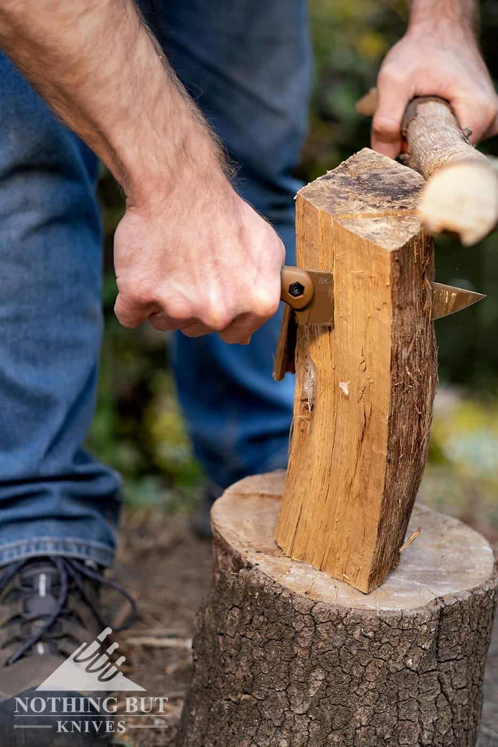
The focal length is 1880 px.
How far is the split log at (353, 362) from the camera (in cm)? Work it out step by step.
Edges: (376, 152), (348, 582)
Physical size ~ 28.1 cm
Size in pixels = sqrt((376 - 348)**2 + (582 - 152)**2) = 431 px
Distance from the camera = focal length * physical size / size in pixels = 1880 * 28.1 / 431 = 122.6 cm
